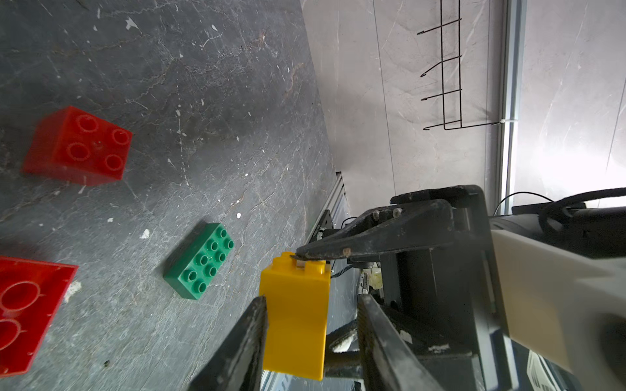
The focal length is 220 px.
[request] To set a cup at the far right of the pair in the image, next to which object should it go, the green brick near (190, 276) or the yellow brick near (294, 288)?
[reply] the yellow brick
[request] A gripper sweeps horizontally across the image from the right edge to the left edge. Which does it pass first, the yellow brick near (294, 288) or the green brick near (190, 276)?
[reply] the yellow brick
